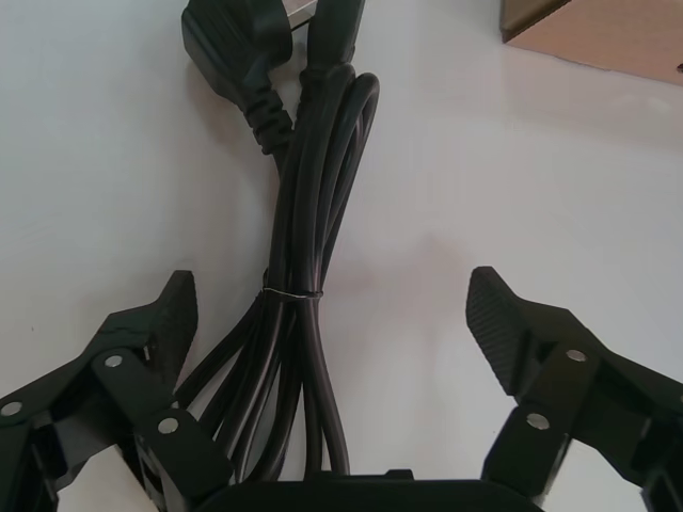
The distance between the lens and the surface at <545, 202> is 20.6 centimeters.
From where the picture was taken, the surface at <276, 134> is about 14.2 centimeters away.
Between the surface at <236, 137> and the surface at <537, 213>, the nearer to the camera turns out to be the surface at <236, 137>.
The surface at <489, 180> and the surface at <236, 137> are 10.3 centimeters apart.
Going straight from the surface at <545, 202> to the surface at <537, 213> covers 0.7 centimeters.
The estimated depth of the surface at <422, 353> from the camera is 18.1 centimeters.
